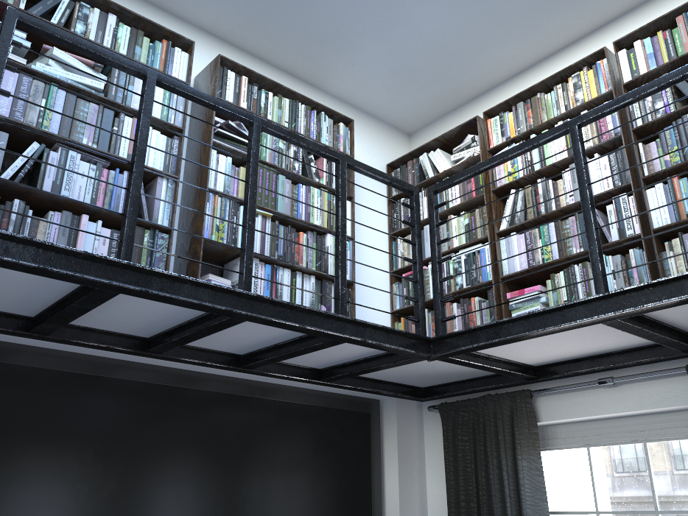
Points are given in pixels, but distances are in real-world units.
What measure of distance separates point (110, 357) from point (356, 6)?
7.98ft

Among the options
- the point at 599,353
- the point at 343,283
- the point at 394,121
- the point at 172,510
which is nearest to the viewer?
the point at 343,283

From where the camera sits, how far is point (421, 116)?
496 centimetres

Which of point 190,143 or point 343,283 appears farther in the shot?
point 190,143

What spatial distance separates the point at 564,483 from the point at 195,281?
2.47 meters

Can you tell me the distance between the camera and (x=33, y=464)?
2.86 m

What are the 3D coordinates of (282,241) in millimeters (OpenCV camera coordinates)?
(-343, -95, 3639)

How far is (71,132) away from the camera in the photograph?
2.99 meters

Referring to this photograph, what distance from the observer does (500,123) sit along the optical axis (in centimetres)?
415

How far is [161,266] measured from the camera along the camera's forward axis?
10.2 feet

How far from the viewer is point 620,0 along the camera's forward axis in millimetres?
3833

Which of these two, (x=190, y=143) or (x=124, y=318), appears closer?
(x=124, y=318)

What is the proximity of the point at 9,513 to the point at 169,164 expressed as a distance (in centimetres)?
172

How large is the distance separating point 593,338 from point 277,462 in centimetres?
182

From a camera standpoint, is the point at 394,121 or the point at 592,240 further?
the point at 394,121

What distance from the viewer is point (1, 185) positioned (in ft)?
8.99

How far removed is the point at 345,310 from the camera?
2.91 meters

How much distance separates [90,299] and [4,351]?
2.66 feet

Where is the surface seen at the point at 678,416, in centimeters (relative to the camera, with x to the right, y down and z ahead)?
(167, 79, 330)

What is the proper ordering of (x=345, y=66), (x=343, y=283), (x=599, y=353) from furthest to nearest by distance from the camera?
(x=345, y=66), (x=599, y=353), (x=343, y=283)

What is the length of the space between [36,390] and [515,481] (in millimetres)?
2503

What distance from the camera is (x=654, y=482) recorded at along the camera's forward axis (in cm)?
332

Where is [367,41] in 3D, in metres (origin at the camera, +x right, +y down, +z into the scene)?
(0.15, -1.39, 4.17)
